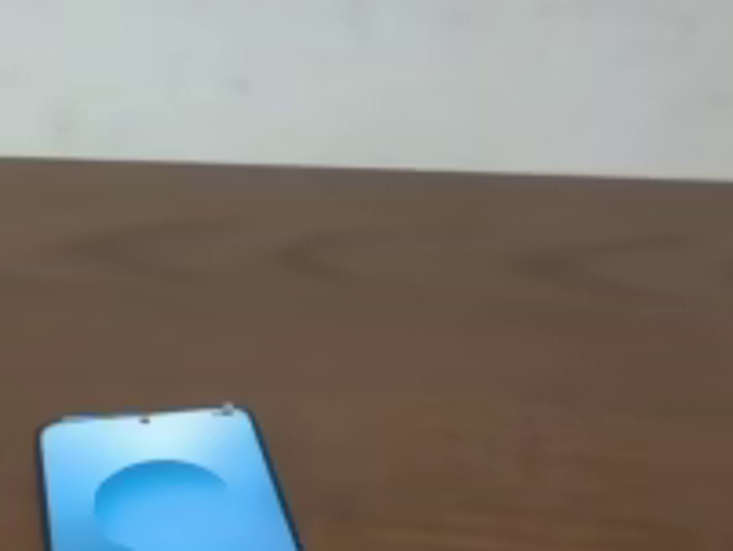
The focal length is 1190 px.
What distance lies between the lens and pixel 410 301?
1.660 ft

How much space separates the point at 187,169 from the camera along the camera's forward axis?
60.5 centimetres

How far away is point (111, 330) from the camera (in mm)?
463

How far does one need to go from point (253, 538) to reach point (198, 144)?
1.004ft

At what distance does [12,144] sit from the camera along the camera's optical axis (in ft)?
1.965

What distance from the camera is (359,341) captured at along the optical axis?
1.555 ft

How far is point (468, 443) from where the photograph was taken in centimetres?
42.1

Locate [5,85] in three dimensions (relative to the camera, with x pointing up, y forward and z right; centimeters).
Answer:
(9.5, 58.4, -18.3)

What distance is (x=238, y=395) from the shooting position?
1.412 feet

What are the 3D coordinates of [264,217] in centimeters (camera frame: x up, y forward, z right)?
(2.7, 56.5, -5.0)

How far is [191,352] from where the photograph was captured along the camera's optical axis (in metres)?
0.452

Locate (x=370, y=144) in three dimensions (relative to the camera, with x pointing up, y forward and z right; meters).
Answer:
(0.067, 0.625, -0.001)

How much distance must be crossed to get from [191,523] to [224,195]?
0.258 meters

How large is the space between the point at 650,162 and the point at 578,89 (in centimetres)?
6.0

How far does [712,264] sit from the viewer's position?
566 millimetres

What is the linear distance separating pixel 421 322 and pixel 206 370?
3.78 inches
